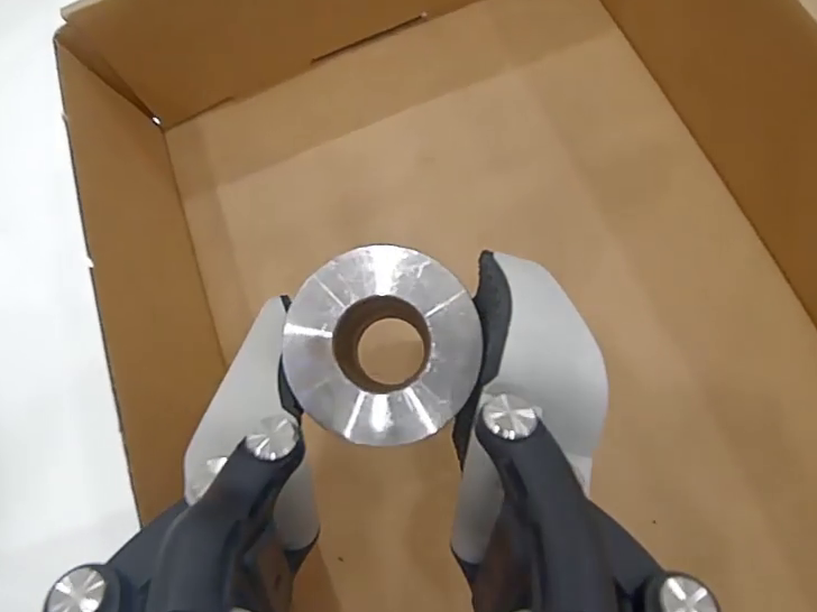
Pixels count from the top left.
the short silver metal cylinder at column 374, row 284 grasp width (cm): 3.9
